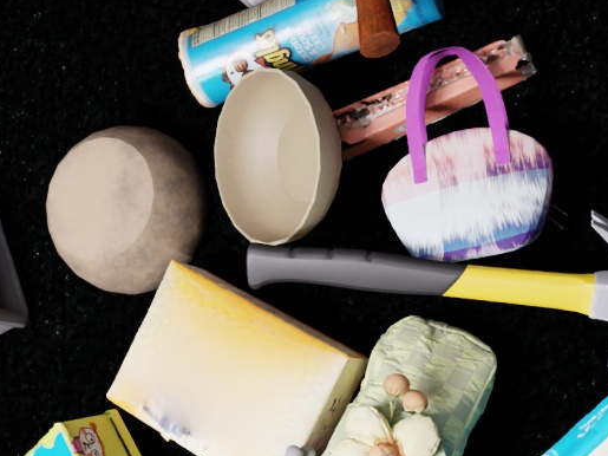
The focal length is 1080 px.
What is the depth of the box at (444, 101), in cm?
92.8
